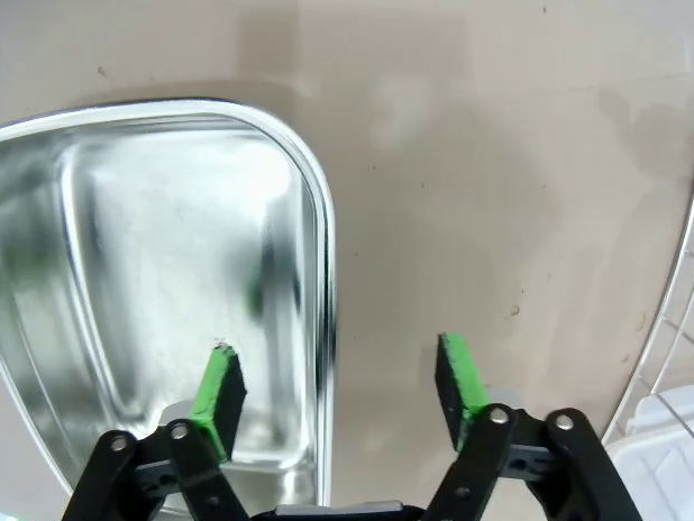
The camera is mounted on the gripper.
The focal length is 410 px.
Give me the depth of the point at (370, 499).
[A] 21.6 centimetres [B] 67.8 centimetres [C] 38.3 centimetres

A

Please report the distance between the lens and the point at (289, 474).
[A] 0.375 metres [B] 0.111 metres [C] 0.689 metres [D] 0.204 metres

D

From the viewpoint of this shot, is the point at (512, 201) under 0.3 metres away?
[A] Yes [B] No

A

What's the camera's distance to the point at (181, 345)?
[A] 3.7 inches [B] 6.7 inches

B

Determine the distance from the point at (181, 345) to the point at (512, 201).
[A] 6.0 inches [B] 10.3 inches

A

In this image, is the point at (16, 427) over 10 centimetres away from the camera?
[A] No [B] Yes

B

